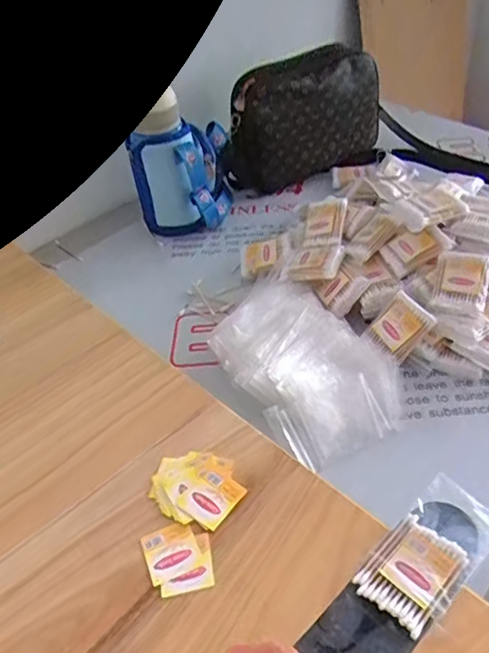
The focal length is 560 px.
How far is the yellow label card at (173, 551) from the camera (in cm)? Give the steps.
Endpoints: (145, 563), (197, 542)
Real size ≈ 4.3 cm
Apparent size = √((197 - 145)² + (563 - 542)²) = 56 px
Distance from the camera = focal length × real size / apparent size = 560 × 4.3 / 56 = 43.0 cm
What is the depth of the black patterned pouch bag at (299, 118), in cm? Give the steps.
Endpoints: (230, 118), (379, 118)
Real size ≈ 24.0 cm
Apparent size = 379 - 230 = 149 px
Distance from the camera = focal length × real size / apparent size = 560 × 24.0 / 149 = 90.2 cm
